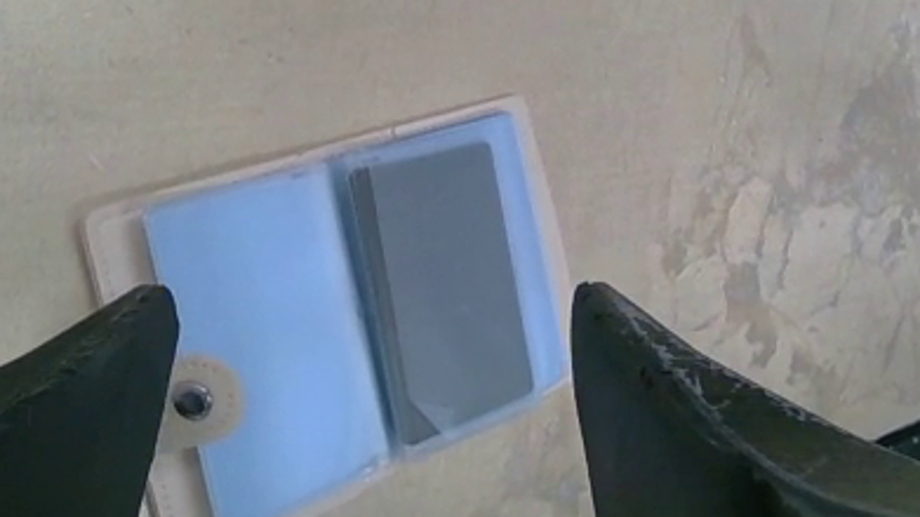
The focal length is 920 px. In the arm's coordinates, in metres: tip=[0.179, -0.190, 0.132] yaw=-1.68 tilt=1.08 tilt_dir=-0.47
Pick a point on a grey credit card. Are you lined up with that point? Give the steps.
Grey credit card: pixel (434, 236)
Going straight down, the gripper lands at: (138, 292)
Offset right in the image ≈ 0.089 m
Offset up in the image ≈ 0.018 m
Image right, in the arm's axes = (cos(yaw), sin(yaw)) = (cos(-1.68), sin(-1.68)) = (-0.109, -0.994)
Image up, in the arm's axes = (-sin(yaw), cos(yaw)) = (0.994, -0.109)
Move = offset right × image right + offset up × image up = 0.089 × (-0.109, -0.994) + 0.018 × (0.994, -0.109) = (0.008, -0.090) m
Goal = tip + move = (0.179, -0.190) + (0.008, -0.090) = (0.187, -0.280) m
Distance to move = √(0.008² + (-0.090)²) = 0.090 m
Lined up (within 0.02 m)? 0.090 ≥ 0.02, so no
